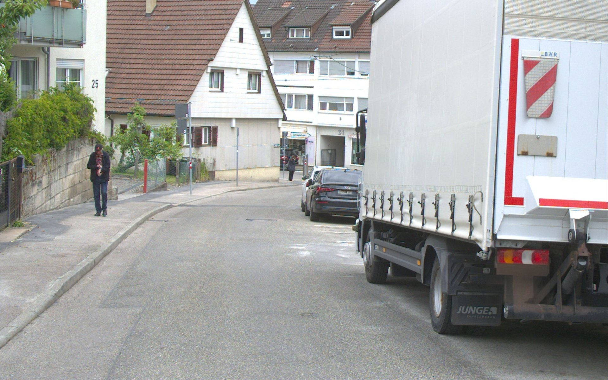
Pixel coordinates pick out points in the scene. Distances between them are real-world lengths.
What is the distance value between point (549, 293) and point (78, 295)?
6.39 meters

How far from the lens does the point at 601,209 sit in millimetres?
7576

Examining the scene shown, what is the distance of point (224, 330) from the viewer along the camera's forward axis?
33.0 feet

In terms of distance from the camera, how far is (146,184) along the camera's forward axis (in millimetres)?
44597

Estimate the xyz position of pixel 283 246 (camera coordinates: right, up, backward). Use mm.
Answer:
(-330, -1091, -19869)

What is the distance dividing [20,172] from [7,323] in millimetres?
10534

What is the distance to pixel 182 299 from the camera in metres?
12.2

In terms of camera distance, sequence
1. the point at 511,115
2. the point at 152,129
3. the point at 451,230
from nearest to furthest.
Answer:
1. the point at 511,115
2. the point at 451,230
3. the point at 152,129

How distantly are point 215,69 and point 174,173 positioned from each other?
12644 mm

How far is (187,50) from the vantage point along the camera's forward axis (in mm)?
58832

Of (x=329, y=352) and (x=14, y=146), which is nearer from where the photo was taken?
(x=329, y=352)

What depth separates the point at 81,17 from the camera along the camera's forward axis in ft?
97.9

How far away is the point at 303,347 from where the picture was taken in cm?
913

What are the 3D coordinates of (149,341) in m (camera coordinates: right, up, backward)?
(-1.31, -1.33, -9.34)

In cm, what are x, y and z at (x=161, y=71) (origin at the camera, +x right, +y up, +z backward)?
(-761, 617, -5875)

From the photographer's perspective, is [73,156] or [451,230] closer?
[451,230]

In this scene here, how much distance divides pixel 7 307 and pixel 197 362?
10.2 feet

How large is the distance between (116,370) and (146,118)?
145ft

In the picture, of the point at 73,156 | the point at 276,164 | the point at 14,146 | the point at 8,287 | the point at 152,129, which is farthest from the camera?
the point at 276,164

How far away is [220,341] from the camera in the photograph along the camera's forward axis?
9381 millimetres

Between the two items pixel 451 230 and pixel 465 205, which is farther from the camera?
pixel 451 230

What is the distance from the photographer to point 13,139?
2236cm

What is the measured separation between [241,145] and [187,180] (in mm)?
10750
